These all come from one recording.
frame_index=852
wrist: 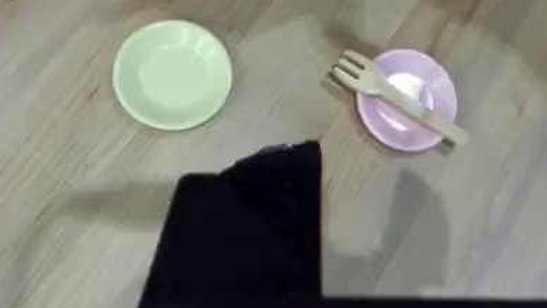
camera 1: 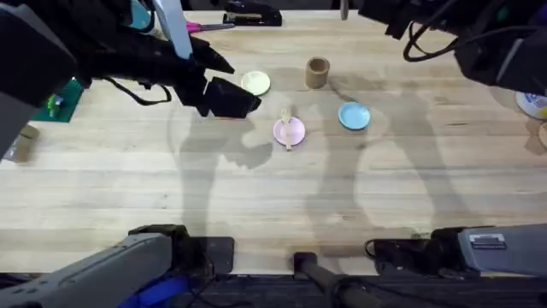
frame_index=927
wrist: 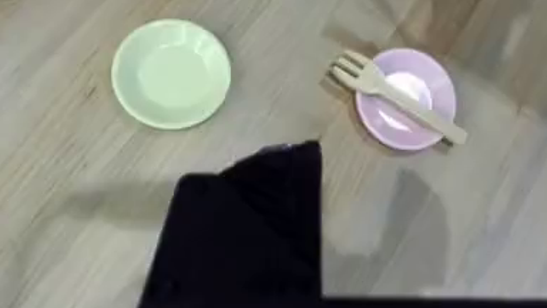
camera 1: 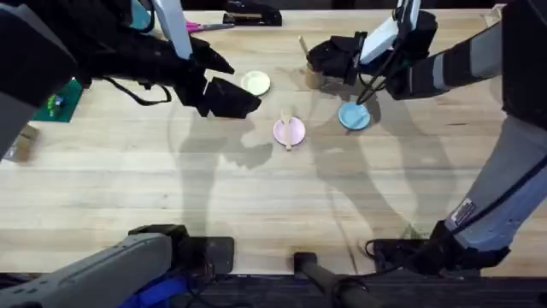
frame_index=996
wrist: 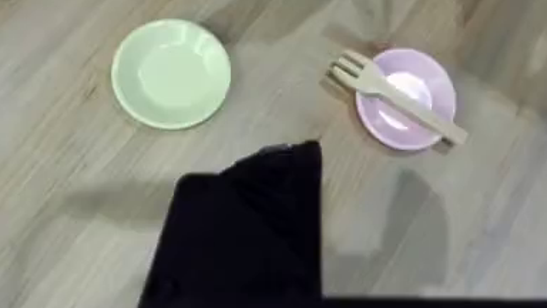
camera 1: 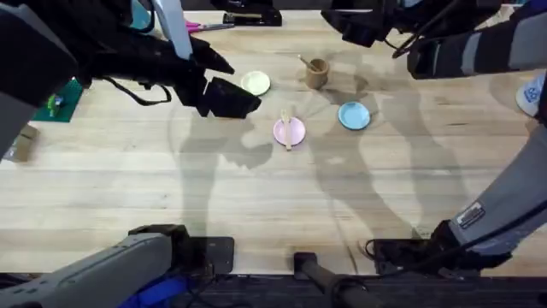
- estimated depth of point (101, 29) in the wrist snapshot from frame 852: 37.5 cm
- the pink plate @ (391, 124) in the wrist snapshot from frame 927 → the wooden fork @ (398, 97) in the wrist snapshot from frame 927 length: 2.1 cm
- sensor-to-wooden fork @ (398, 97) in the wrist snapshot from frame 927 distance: 37.3 cm
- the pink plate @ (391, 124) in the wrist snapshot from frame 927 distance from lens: 38.1 cm
